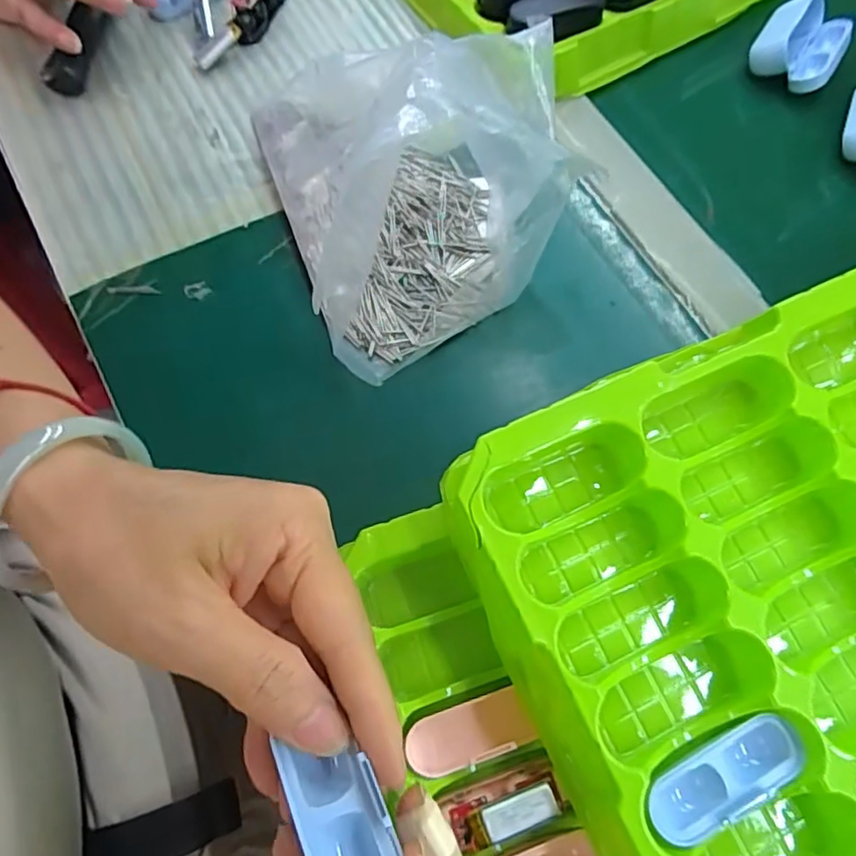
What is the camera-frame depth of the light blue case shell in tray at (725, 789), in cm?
22.8
